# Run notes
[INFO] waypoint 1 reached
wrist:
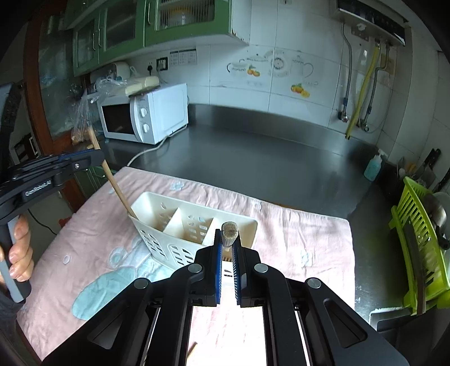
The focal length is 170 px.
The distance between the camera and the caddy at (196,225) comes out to 11.2 inches.
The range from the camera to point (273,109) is 31.7 inches.
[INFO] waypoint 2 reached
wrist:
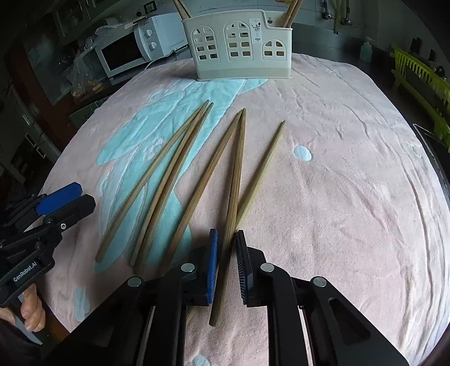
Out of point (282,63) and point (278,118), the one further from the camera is point (282,63).
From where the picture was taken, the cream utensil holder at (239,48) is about 9.1 inches away.
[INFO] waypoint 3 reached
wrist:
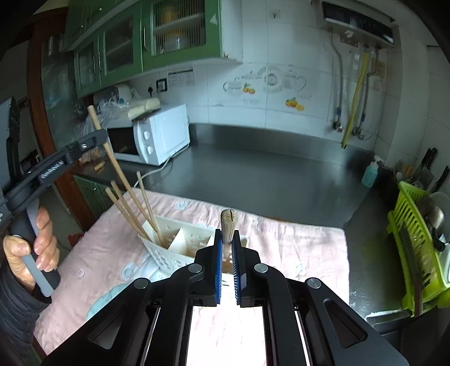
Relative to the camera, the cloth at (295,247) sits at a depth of 16.2 inches.
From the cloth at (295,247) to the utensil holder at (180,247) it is 11.5 inches.
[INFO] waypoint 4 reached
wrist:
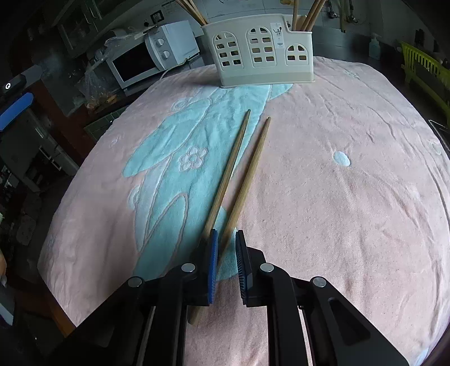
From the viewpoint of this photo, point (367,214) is 4.4 inches away.
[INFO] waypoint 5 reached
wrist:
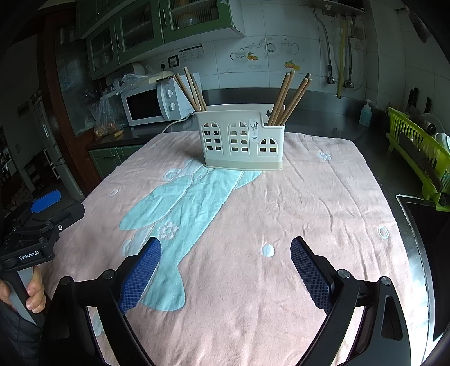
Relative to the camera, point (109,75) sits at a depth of 36.2 inches.
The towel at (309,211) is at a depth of 11.2 inches.
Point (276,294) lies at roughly 7.4 inches from the camera.
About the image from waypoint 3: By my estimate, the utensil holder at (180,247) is 12.7 inches from the camera.
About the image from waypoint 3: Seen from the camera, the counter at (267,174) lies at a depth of 28.6 inches.
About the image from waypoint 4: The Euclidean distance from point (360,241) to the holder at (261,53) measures 12.4 inches.
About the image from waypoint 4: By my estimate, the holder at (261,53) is 9.1 inches from the camera.
